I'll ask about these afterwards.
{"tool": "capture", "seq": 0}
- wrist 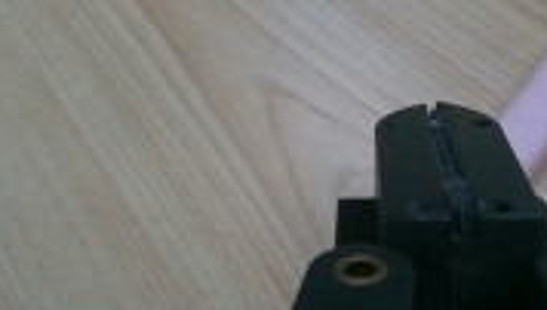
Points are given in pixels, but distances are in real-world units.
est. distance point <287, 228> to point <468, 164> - 0.060 metres
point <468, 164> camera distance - 0.084 metres
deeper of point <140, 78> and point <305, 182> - Point <140, 78>
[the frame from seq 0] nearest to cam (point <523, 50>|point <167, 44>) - Point <523, 50>
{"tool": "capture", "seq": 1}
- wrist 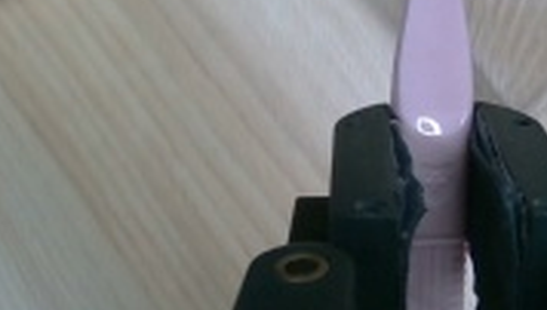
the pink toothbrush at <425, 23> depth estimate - 0.095 metres
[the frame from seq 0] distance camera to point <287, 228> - 0.138 metres
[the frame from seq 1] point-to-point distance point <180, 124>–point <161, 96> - 0.014 metres
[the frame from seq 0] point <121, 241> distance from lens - 0.147 metres
